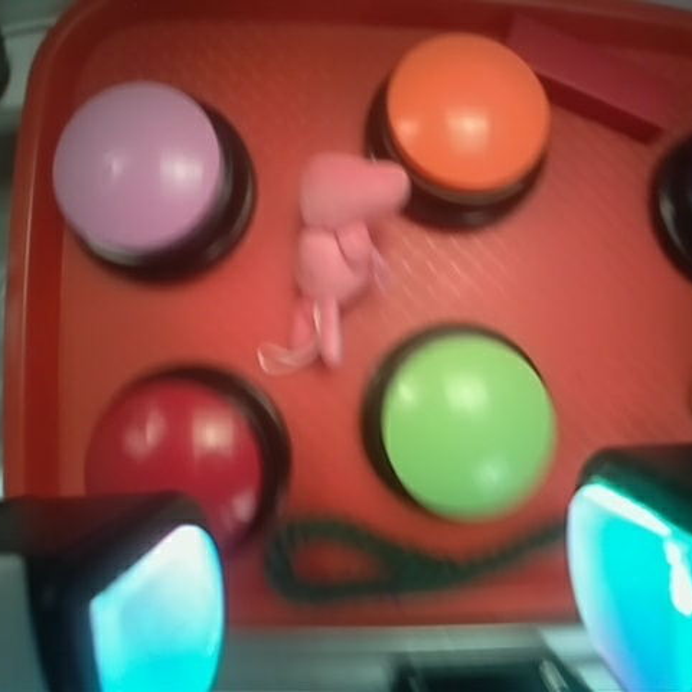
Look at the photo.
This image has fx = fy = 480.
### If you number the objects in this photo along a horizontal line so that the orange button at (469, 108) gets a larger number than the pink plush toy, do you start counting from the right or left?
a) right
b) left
b)

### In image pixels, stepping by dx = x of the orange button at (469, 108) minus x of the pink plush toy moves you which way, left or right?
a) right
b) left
a)

